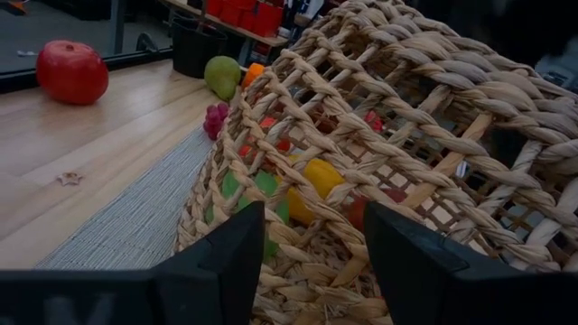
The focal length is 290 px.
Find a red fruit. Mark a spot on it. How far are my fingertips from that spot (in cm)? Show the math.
Where the fingertips would meet: at (318, 214), depth ≈ 11.0 cm
Red fruit: at (70, 67), depth ≈ 37.0 cm
Forward = object depth - fingertip depth = 37.0 - 11.0 = 26.0 cm
Right of the fingertips ≈ -29.3 cm
Down from the fingertips ≈ -14.2 cm
Distance = √(forward² + right² + down²) = √(26.0² + (-29.3)² + (-14.2)²) = 41.7 cm
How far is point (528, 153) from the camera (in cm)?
11.6
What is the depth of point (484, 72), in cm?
13.0
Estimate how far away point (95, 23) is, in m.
3.833
